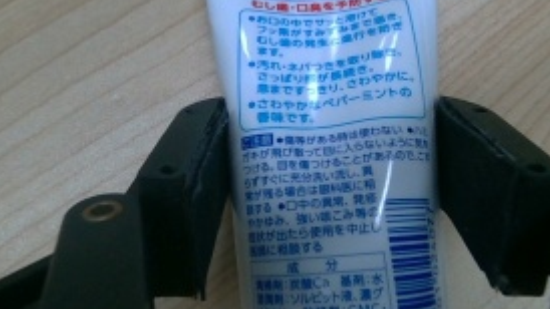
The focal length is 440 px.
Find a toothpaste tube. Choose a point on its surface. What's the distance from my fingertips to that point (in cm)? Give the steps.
Where the fingertips would meet: at (322, 135), depth ≈ 11.4 cm
Toothpaste tube: at (322, 11), depth ≈ 9.1 cm
Ahead = object depth - fingertip depth = 9.1 - 11.4 = -2.3 cm
Right of the fingertips ≈ -0.2 cm
Down from the fingertips ≈ -2.7 cm
Straight-line distance = sqrt(ahead^2 + right^2 + down^2) = sqrt((-2.3)^2 + (-0.2)^2 + (-2.7)^2) = 3.6 cm
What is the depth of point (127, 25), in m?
0.116
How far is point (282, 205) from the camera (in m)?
0.083
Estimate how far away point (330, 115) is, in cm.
8.6
